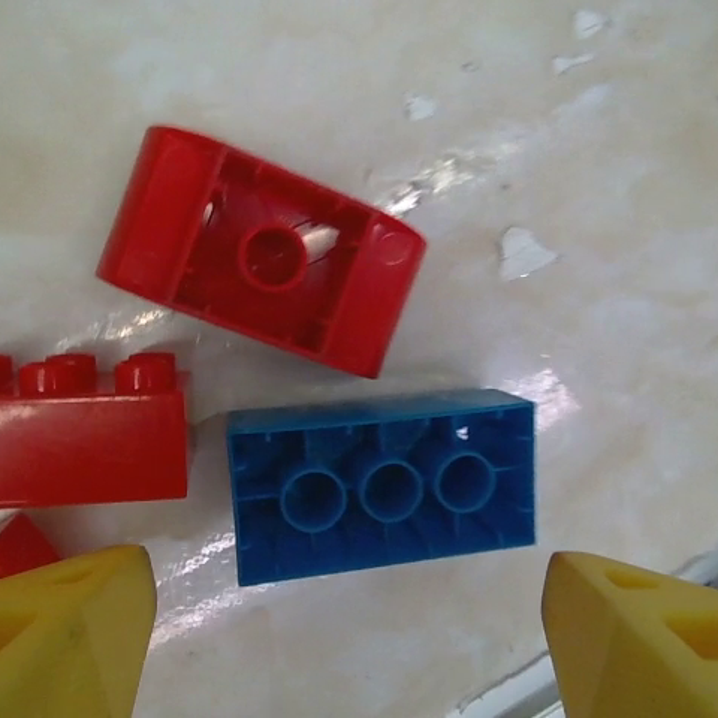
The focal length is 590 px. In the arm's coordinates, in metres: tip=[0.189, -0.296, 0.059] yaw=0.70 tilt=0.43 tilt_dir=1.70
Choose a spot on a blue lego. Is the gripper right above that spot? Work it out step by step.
Blue lego: pixel (403, 479)
Going straight down, the gripper lands at: (319, 522)
Gap right in the picture ≈ 0.018 m
Gap up in the picture ≈ 0.007 m
Picture right, in the arm's axes = (cos(yaw), sin(yaw)) = (cos(0.70), sin(0.70)) = (0.765, 0.644)
Picture up, in the arm's axes = (-sin(yaw), cos(yaw)) = (-0.644, 0.765)
Move = gap right × picture right + gap up × picture up = 0.018 × (0.765, 0.644) + 0.007 × (-0.644, 0.765) = (0.009, 0.017) m
New position = tip + move = (0.189, -0.296) + (0.009, 0.017) = (0.198, -0.279) m
Distance to move = √(0.009² + 0.017²) = 0.019 m
Lined up (within 0.02 m)? 0.019 < 0.02, so yes
